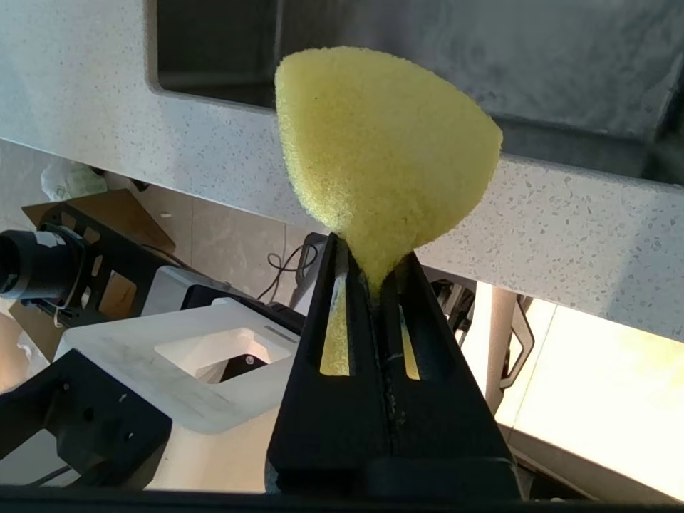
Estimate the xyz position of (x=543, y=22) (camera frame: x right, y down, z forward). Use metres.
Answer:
(0.209, -0.243, 0.485)

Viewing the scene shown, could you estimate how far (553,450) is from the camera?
4.180 feet

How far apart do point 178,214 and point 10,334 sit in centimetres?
140.4

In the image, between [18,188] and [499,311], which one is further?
[18,188]

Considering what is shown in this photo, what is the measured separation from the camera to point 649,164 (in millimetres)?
388

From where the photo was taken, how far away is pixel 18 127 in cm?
57.7

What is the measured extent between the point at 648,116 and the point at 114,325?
53.0 cm

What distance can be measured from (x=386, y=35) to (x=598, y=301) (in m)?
0.389

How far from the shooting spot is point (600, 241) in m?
0.332

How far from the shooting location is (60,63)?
51.3 centimetres

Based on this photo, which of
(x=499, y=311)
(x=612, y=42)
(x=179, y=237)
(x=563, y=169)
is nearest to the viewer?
(x=563, y=169)

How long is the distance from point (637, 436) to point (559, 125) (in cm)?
103.6

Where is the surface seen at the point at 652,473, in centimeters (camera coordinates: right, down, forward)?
(78.0, 54.7, 118.4)

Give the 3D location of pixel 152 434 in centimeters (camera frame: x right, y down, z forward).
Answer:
(-10.9, 10.2, 25.9)

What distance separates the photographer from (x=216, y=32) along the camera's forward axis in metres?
0.544

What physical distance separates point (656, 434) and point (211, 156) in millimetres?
1271

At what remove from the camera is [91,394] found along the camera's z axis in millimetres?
276

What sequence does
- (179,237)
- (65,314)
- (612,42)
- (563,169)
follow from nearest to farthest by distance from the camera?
(563,169), (612,42), (65,314), (179,237)

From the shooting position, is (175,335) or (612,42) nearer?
(175,335)

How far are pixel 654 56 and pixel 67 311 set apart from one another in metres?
0.741

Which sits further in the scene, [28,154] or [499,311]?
[28,154]

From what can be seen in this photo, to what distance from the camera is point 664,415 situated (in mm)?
1151

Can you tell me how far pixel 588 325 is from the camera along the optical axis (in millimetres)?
1186
